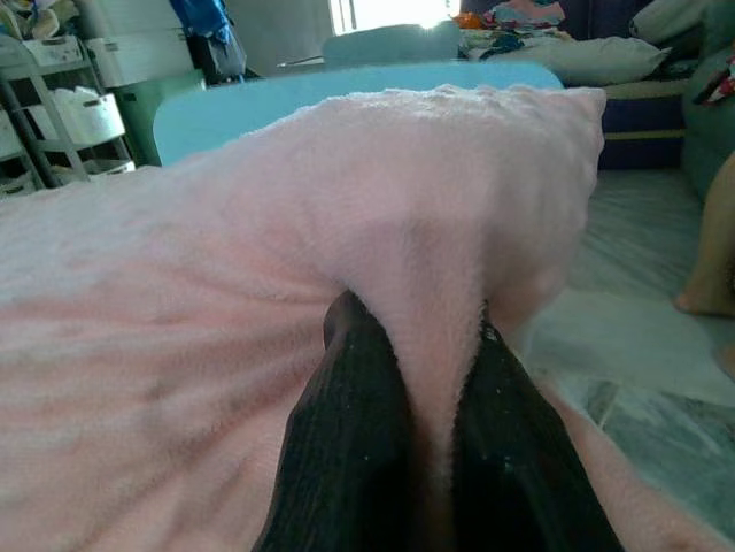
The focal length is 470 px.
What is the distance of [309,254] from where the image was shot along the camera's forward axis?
0.10m

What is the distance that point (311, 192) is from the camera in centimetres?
9.6

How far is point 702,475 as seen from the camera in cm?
72.5

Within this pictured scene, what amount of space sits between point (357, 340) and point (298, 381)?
0.133ft

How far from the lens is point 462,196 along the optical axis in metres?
0.08

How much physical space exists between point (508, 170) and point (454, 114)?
0.056 ft

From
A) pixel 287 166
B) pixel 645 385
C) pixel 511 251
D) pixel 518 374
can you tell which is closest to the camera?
pixel 518 374

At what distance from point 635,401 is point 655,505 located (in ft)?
2.95

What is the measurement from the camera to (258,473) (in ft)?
0.30

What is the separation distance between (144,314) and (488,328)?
95 mm

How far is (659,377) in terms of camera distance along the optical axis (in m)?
0.88

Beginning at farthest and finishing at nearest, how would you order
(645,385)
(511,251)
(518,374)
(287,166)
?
1. (645,385)
2. (287,166)
3. (511,251)
4. (518,374)

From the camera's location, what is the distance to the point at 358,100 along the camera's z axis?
114 millimetres

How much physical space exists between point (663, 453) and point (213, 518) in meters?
0.88

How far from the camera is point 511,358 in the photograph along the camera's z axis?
67 mm

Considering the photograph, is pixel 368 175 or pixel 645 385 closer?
pixel 368 175

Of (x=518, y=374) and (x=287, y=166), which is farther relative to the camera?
(x=287, y=166)

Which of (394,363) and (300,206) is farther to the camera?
(300,206)

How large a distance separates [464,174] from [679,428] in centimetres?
92.0

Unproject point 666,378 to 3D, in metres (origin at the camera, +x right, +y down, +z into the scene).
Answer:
(0.558, 0.197, 0.873)

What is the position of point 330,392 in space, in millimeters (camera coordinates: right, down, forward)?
(-5, 16, 62)

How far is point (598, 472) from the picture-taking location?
0.230ft

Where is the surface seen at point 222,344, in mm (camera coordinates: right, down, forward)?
(-35, 17, 111)
